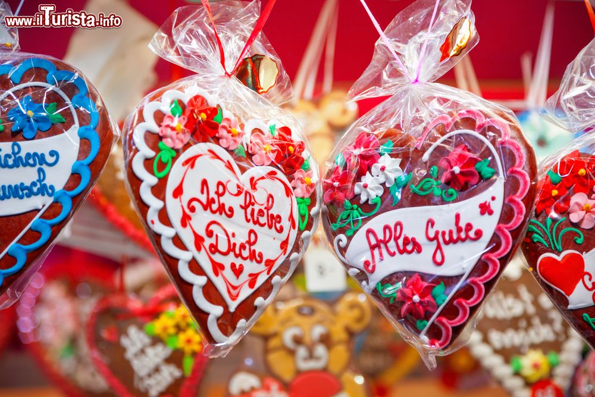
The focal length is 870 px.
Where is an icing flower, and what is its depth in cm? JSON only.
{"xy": [459, 168], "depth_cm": 58.9}
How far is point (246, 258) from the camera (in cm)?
59.0
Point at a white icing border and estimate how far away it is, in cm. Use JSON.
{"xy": [170, 233], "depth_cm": 56.3}
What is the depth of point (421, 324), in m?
0.600
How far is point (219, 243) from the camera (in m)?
0.579
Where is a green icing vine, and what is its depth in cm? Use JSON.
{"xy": [551, 234], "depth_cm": 61.6}
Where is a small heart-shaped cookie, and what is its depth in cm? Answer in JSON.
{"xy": [222, 200], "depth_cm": 58.0}
